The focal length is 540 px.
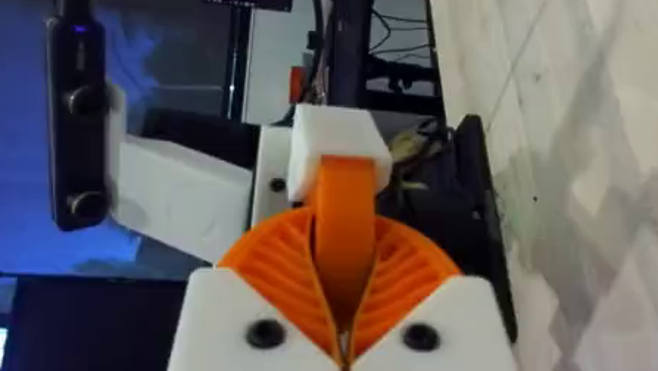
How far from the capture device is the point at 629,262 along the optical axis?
0.280 m

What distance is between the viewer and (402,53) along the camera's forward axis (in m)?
2.314

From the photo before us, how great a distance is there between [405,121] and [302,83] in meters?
0.506

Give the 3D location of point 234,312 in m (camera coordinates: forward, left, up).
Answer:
(0.143, 0.025, -0.034)

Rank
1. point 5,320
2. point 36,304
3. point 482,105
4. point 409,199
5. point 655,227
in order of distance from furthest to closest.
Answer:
point 5,320, point 36,304, point 482,105, point 409,199, point 655,227

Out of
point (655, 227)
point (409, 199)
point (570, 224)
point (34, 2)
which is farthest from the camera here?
point (34, 2)

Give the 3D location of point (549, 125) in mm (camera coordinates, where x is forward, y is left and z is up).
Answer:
(365, -150, 40)

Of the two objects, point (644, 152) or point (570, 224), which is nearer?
point (644, 152)

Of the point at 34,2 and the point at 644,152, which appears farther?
the point at 34,2

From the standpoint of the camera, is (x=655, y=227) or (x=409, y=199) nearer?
(x=655, y=227)

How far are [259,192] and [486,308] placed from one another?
0.507ft

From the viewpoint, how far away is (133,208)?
313 mm

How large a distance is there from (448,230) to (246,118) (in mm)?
2001

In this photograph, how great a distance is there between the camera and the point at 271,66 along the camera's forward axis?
8.023 feet

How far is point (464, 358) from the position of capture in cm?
12.9

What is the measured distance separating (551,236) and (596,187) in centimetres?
5.4

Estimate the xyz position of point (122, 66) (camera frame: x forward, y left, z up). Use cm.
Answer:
(245.4, 93.7, 53.9)

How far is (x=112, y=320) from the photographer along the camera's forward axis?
164.4cm

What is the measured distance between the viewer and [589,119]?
0.323 m

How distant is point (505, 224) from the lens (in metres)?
0.416

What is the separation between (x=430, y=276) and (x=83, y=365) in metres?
1.650

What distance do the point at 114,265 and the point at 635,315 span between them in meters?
2.095

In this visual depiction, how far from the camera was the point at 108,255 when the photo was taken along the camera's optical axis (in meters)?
2.109
